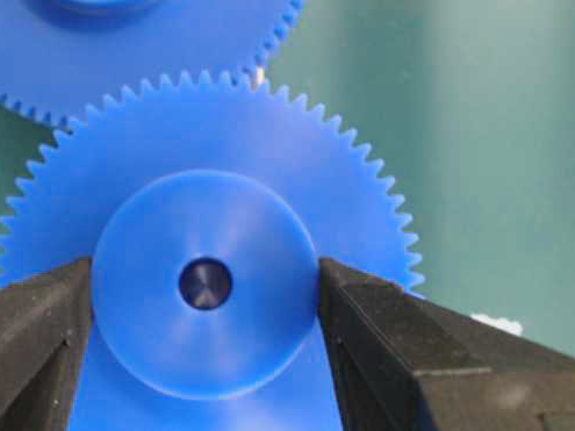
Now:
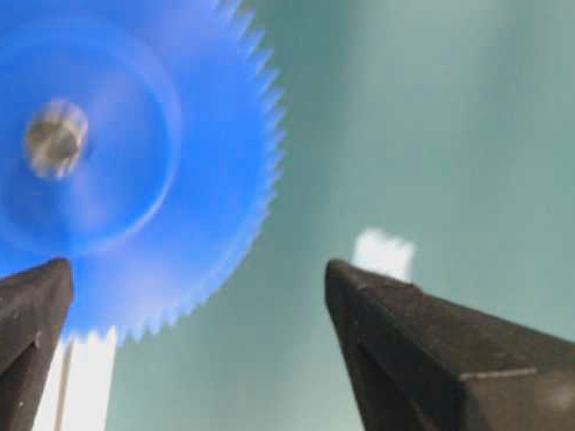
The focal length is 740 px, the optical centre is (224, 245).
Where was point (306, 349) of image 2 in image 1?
hidden
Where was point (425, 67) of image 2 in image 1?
[532, 138]
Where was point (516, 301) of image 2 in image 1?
out of view
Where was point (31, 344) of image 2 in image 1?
on the gripper
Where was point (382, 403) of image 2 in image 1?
on the gripper
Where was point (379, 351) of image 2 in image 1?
on the gripper
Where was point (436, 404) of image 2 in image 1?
on the gripper
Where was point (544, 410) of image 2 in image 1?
on the gripper
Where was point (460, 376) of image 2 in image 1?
on the gripper
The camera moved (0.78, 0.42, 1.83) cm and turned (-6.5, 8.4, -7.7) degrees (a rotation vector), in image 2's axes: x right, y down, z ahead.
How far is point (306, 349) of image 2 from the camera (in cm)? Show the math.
Match in image 1: hidden, so can't triangulate
Depth ≈ 23.9 cm
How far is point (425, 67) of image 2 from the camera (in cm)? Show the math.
Match in image 1: (532, 138)
Lens distortion: small
Without the rotation = (532, 138) rotated by (6.5, -8.4, 7.7) degrees = (433, 92)
Parallax in y = 92 - 67 = 25 px
Pixels from centre = 92 - 245 = -153 px
Depth = (focal length × move down - pixels from centre × move ahead) / parallax = (740 × 0.42 - (-153) × 1.83) / 25 = (310.8 - (-279.99)) / 25 = 590.79 / 25 = 23.6 cm
